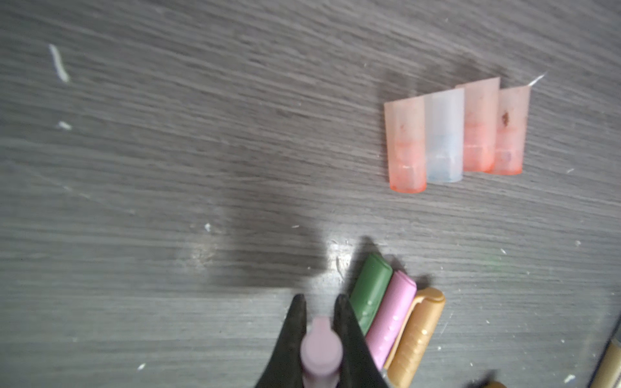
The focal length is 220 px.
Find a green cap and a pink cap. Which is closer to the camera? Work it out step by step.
Green cap: at (374, 279), depth ≈ 10.4 cm
Pink cap: at (322, 346), depth ≈ 6.5 cm
Compare the depths: 6.5 < 10.4
Closer to the camera: pink cap
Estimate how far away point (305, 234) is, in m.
0.101
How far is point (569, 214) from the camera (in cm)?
13.5
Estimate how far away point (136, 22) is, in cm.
7.1
